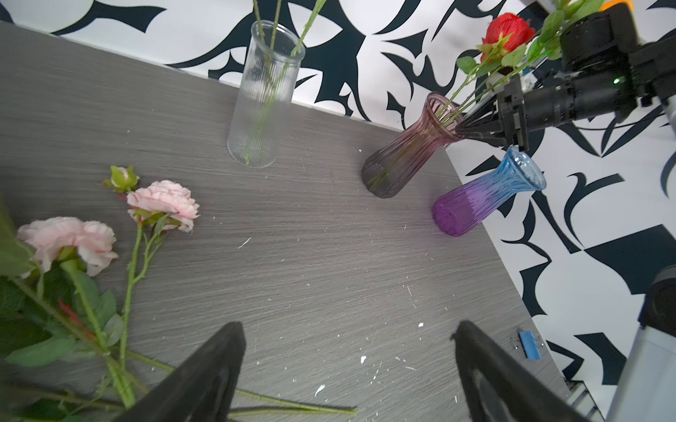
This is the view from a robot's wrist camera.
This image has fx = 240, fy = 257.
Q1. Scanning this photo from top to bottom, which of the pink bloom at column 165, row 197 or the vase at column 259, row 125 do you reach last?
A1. the pink bloom

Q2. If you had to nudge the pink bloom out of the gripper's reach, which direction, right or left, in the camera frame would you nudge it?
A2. left

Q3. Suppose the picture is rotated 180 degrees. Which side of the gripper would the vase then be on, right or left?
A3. right

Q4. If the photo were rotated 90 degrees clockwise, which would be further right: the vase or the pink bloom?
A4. the vase

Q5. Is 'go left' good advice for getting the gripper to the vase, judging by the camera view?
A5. yes

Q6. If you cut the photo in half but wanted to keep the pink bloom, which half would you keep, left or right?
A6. left

